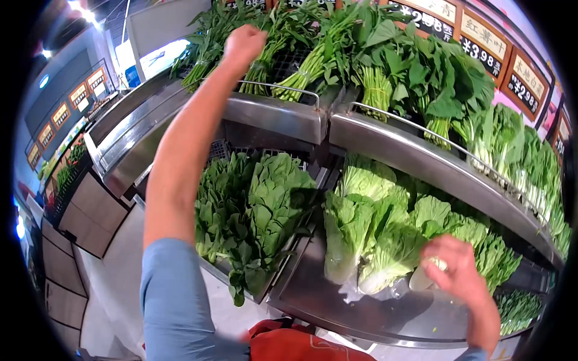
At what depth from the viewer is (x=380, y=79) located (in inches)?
12.31

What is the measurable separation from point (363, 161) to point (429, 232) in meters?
0.28

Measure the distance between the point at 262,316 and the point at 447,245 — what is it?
52.49 inches

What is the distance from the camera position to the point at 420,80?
256 mm

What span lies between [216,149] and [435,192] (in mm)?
769

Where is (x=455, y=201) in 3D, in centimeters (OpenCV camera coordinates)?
(50.2, 6.2, 42.0)

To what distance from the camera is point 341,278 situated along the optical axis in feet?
1.53

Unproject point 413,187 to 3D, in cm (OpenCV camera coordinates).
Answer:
(37.4, 1.7, 50.6)

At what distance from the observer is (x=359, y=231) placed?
0.43m

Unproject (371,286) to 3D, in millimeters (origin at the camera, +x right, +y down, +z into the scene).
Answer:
(217, 305, 442)

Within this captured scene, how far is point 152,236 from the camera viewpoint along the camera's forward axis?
0.16m

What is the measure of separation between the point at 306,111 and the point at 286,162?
263 millimetres

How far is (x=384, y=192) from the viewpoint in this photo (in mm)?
494

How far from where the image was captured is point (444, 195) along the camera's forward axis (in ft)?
1.38

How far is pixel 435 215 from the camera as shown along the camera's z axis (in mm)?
396

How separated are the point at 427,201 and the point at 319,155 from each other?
458 millimetres

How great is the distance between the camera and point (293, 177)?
1.958ft

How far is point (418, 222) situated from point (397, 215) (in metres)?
0.07
